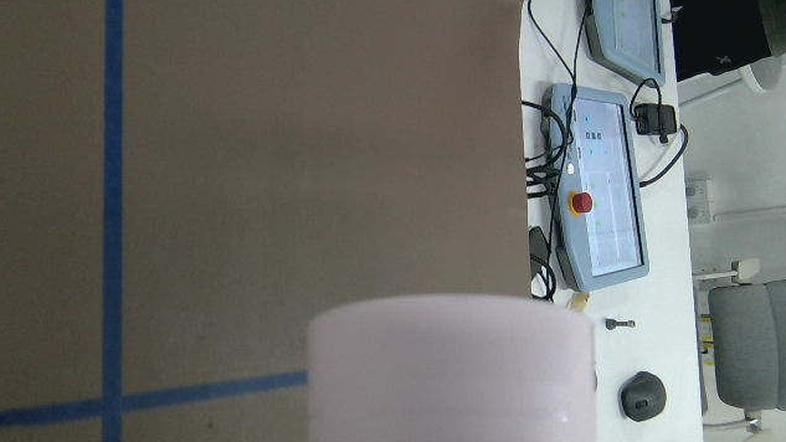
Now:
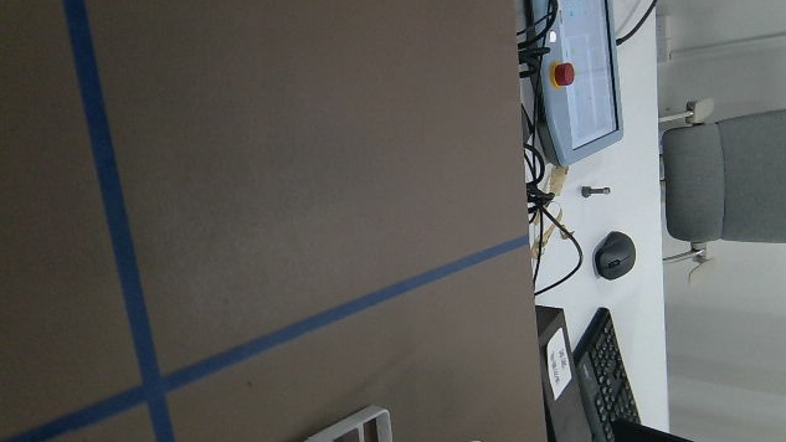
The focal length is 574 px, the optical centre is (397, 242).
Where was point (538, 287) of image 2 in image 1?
hidden
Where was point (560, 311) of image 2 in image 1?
hidden
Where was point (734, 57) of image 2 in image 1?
[779, 223]
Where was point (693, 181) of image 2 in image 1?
[741, 343]
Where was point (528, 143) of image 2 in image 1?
[545, 264]
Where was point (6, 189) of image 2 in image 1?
out of view
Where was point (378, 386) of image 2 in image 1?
hidden
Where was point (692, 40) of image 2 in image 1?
[735, 204]
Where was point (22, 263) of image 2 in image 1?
out of view
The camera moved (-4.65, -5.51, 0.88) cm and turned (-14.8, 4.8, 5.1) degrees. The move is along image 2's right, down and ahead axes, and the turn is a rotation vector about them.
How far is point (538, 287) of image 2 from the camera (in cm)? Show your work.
Match in image 1: hidden, so can't triangulate
Estimated depth ≈ 81.6 cm
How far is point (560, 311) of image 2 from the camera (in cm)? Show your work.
Match in image 1: hidden, so can't triangulate
Estimated depth ≈ 73.1 cm
